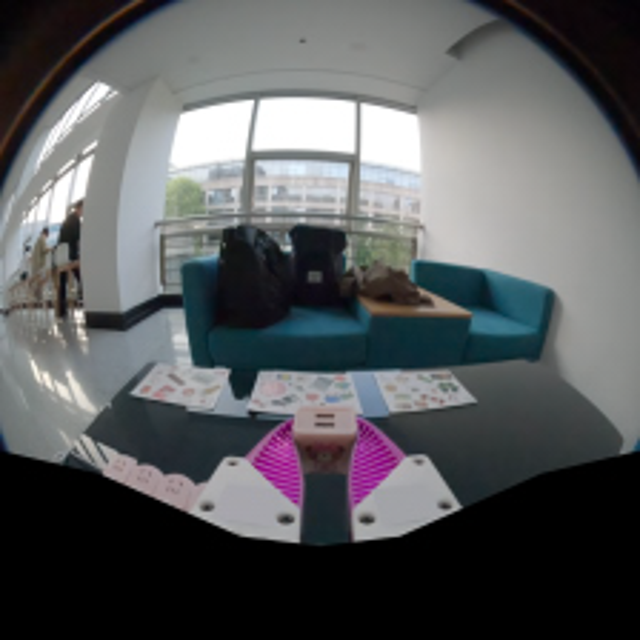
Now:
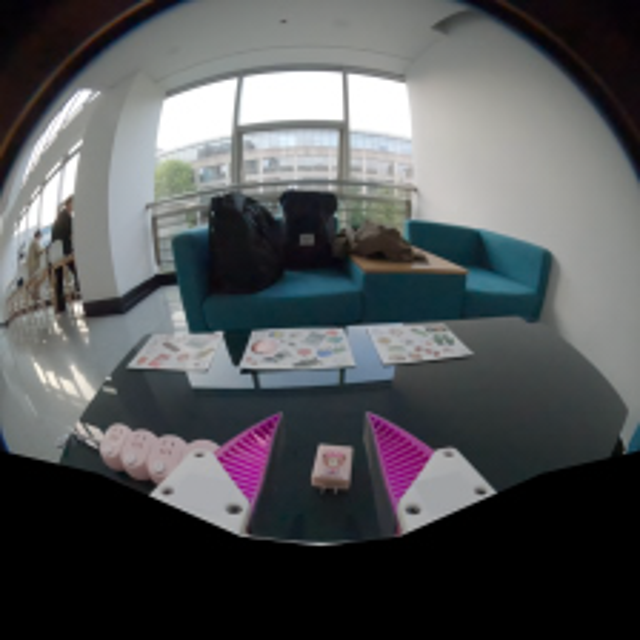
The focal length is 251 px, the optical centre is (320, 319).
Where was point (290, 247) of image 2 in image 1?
[297, 283]
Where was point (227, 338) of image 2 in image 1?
[232, 375]
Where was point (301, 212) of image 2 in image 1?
[310, 249]
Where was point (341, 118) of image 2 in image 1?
[352, 151]
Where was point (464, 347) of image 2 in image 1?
[468, 394]
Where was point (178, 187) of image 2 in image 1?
[187, 206]
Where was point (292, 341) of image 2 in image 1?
[300, 384]
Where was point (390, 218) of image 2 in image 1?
[393, 254]
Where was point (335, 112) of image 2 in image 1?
[347, 144]
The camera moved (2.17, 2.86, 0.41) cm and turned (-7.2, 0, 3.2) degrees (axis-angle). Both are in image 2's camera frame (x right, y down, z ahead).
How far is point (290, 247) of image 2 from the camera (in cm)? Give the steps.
In image 1: (297, 283)
Lens distortion: small
With the camera's turn undone = (297, 283) rotated by (7.2, 0, -3.2) degrees = (293, 251)
Parallax in y = 251 - 247 = 4 px, too small to triangulate
Estimated depth ~ 120.1 cm
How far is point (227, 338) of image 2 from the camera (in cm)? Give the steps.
In image 1: (232, 375)
Lens distortion: small
With the camera's turn undone = (232, 375) rotated by (7.2, 0, -3.2) degrees = (236, 347)
Parallax in x = 236 - 227 = 9 px, too small to triangulate
Estimated depth ~ 54.0 cm
